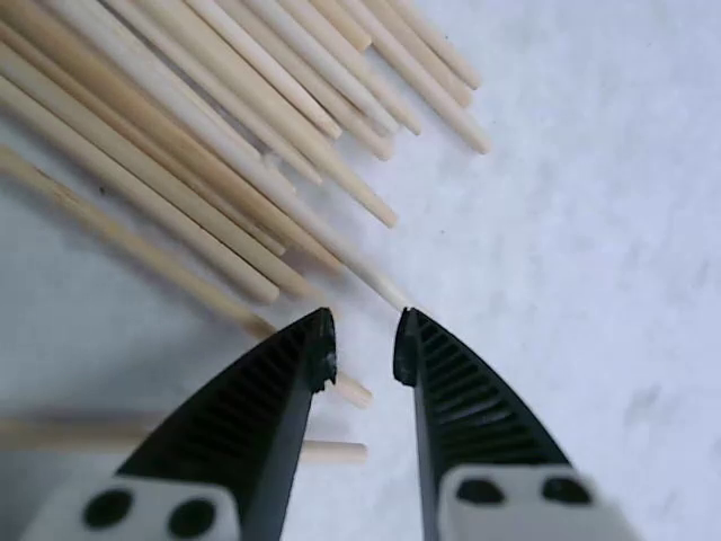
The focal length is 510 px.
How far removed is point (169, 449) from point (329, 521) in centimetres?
8.4

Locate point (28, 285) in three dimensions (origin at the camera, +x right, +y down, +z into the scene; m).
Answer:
(-0.085, 0.004, 0.126)

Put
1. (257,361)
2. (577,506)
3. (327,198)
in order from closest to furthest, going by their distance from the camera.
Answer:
(577,506), (257,361), (327,198)

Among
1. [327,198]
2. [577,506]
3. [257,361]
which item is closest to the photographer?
[577,506]

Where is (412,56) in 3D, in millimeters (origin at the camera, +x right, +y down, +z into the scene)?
(12, -64, 152)

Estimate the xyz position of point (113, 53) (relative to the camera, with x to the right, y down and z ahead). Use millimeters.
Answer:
(-62, -52, 122)

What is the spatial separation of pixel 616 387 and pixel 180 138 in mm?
171

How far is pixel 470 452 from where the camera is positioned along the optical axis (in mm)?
87

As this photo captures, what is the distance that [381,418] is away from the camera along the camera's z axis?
0.161 meters

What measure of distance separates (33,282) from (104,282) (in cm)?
1.6

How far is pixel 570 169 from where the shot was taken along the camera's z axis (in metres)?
0.182

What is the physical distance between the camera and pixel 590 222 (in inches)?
7.30

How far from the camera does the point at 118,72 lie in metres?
0.125

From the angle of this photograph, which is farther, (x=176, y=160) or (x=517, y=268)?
(x=517, y=268)

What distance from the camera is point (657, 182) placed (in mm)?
195

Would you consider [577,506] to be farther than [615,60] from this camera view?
No

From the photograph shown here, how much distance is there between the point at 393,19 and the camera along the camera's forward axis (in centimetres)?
14.7

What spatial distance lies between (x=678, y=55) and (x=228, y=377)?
0.203 m

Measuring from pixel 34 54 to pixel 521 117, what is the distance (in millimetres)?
141

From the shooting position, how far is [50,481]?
0.127 m

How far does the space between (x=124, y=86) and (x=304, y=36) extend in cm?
4.8

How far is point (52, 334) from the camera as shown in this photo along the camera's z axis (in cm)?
12.7

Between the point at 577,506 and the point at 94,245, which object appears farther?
the point at 94,245
